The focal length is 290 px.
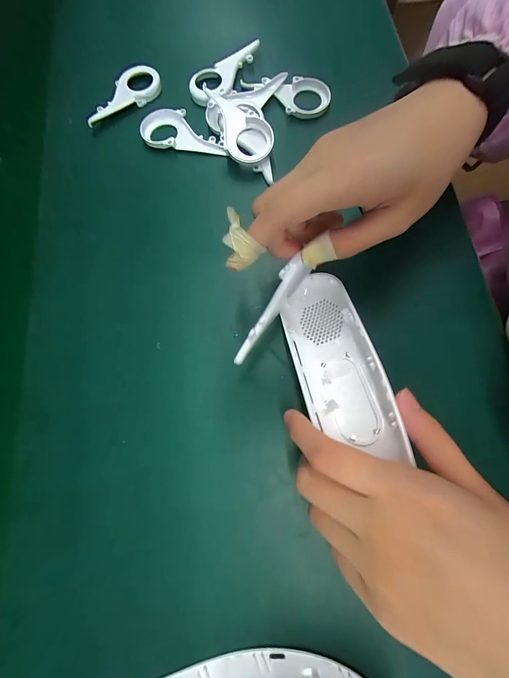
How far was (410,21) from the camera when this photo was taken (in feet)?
1.65

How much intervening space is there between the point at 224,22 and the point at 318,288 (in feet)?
1.88

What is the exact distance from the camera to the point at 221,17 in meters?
0.49

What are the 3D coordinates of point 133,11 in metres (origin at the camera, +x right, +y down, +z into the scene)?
(-0.208, -0.564, 0.506)

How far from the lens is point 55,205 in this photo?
290mm

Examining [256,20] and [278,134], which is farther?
[256,20]

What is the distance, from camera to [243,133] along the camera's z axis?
283 millimetres

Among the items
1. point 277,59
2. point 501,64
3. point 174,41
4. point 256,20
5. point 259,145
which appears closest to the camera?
point 501,64

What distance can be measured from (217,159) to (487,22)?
0.21m

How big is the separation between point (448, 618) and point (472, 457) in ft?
0.38

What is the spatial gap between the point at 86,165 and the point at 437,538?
0.40m

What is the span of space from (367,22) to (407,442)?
0.87 m

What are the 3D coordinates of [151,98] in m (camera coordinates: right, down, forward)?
(-0.110, -0.257, 0.314)

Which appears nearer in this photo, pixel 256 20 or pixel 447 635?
pixel 447 635

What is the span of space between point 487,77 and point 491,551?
23.2cm

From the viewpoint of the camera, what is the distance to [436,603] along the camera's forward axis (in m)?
0.12

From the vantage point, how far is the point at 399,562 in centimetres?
12.7

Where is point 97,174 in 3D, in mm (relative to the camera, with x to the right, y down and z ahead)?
(-158, -165, 296)

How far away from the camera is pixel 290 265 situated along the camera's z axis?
193 mm

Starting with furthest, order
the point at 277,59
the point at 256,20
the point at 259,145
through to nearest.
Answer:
the point at 277,59 → the point at 256,20 → the point at 259,145

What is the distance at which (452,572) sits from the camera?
0.12m

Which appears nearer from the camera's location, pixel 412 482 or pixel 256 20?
pixel 412 482

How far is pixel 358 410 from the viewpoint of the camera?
192mm
